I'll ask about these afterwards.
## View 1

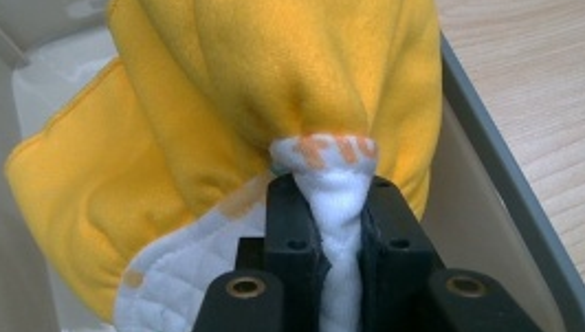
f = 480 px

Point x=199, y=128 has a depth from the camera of 12.4 cm.
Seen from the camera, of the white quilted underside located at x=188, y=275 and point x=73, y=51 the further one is point x=73, y=51.
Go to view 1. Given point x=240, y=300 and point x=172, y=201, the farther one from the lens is point x=172, y=201.
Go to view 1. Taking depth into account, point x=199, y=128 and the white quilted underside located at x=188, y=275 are 4.0 cm apart.
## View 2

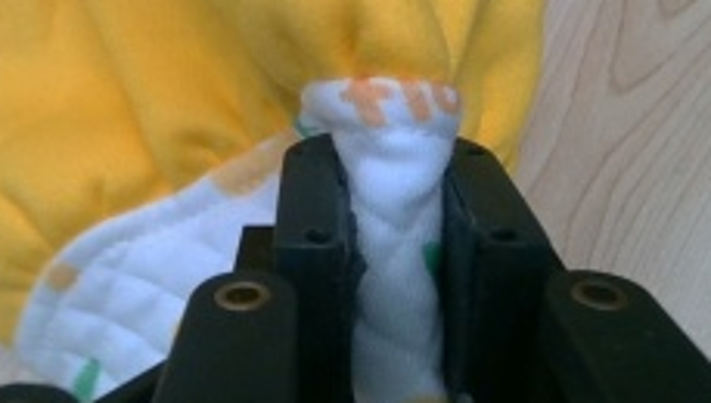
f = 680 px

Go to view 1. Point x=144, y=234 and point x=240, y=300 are 8.2 cm apart.
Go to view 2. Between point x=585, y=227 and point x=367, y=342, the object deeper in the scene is point x=585, y=227.
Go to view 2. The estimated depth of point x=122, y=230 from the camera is 12.1 cm.
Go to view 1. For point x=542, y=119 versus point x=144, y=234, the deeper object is point x=542, y=119.
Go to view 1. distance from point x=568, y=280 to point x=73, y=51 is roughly 26.1 cm
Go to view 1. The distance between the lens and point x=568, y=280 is 14.2 cm.
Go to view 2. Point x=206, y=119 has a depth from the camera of 11.3 cm.
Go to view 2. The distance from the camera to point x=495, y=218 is 8.2 cm.
